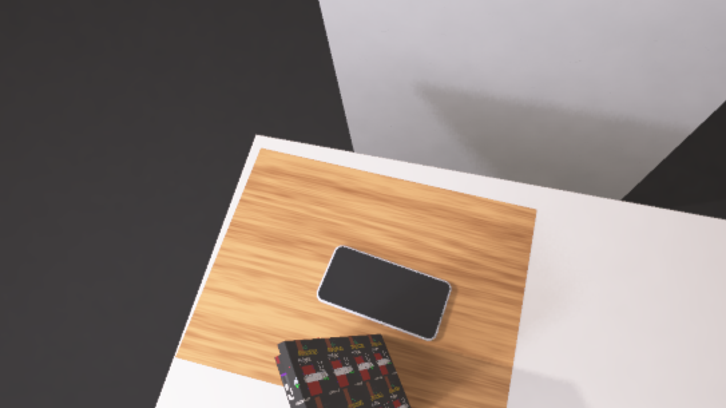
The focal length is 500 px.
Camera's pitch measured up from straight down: 22 degrees
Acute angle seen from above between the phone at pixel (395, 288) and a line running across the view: 22 degrees
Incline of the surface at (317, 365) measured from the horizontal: 71 degrees
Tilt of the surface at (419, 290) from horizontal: 0 degrees
